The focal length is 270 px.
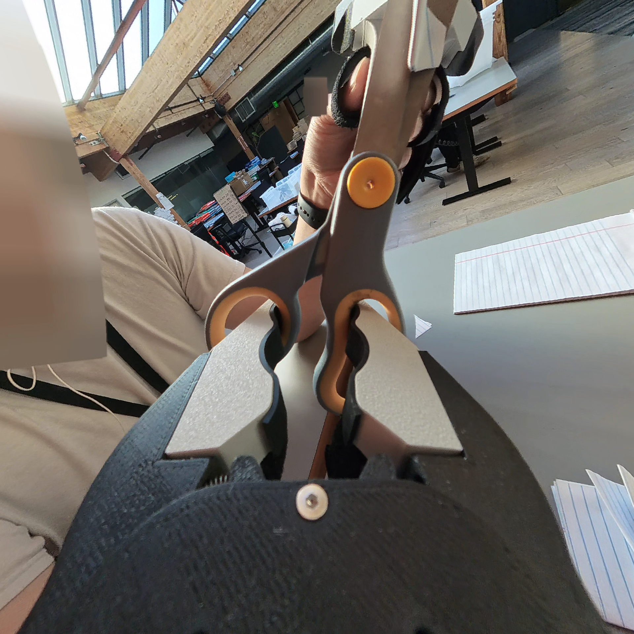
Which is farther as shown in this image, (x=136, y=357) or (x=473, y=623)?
(x=136, y=357)

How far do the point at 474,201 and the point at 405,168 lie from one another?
108.89 inches

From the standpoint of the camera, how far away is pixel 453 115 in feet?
7.008

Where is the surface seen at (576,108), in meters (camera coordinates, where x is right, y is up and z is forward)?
(2.621, 2.104, 2.684)

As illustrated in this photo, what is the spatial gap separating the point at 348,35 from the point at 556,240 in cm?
33.8

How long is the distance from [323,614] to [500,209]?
8.890 ft

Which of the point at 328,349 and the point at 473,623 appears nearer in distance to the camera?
the point at 473,623

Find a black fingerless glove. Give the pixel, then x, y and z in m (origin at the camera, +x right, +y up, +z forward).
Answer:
(344, 104), at (0.017, 0.129, 0.162)

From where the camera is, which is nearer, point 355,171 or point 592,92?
point 355,171

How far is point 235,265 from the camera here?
41.7 centimetres

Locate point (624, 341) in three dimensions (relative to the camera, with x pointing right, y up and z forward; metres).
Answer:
(0.258, -0.021, 0.223)

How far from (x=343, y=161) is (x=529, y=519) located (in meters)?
0.217

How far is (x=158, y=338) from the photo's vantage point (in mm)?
357

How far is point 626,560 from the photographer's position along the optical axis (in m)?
0.149

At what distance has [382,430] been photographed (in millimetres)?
67

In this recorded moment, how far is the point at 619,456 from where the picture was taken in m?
0.179

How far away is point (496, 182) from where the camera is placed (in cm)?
237.5

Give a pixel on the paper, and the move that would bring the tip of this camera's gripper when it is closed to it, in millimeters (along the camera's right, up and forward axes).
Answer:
[425,37], offset (40, 86, -59)

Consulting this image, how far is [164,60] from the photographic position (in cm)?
467.1
